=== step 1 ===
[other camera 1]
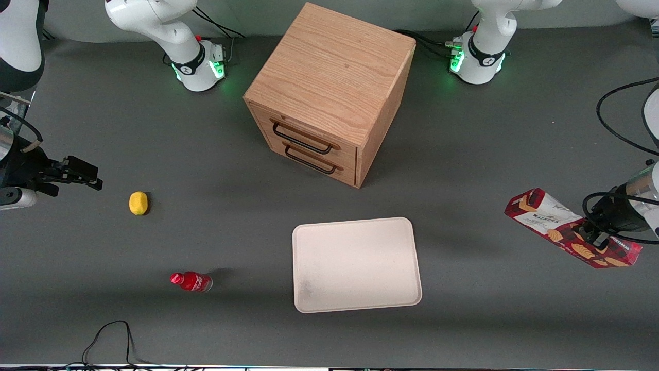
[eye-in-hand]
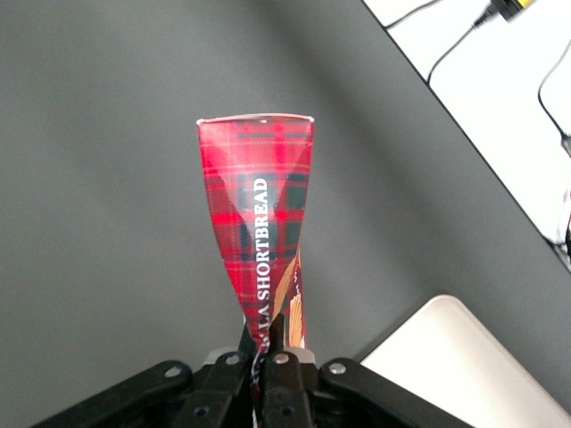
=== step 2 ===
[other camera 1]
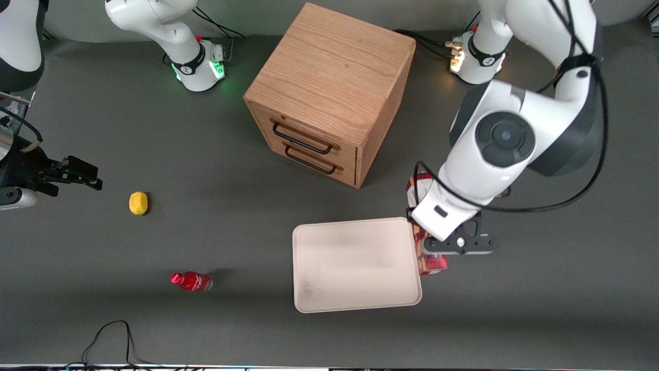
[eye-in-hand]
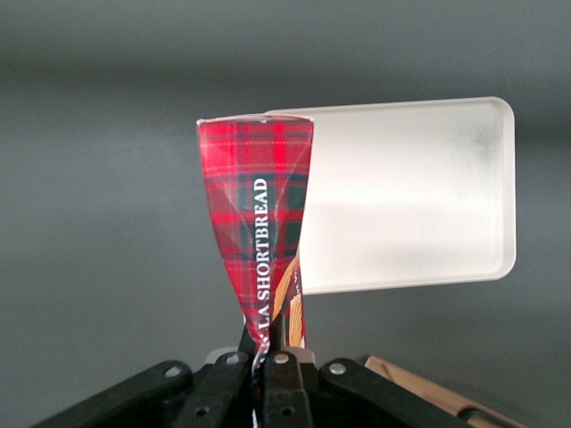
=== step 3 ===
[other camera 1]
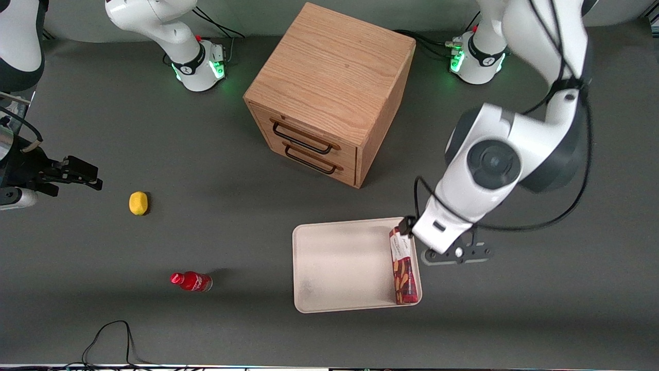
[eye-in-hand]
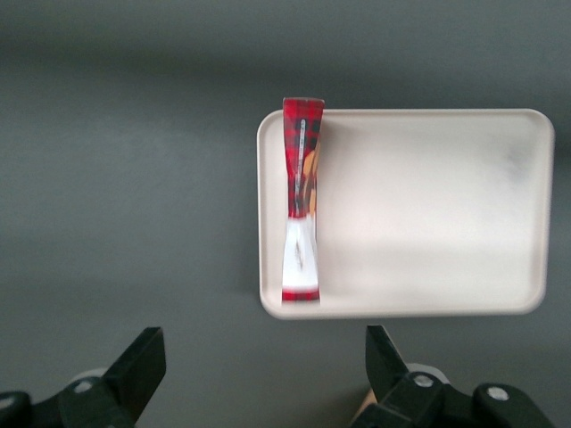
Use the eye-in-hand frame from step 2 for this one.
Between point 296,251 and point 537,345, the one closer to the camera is point 296,251.
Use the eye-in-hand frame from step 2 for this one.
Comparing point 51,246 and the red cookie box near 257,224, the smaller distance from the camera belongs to the red cookie box near 257,224.
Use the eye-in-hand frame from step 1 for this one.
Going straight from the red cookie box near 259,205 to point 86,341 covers 58.6 cm.
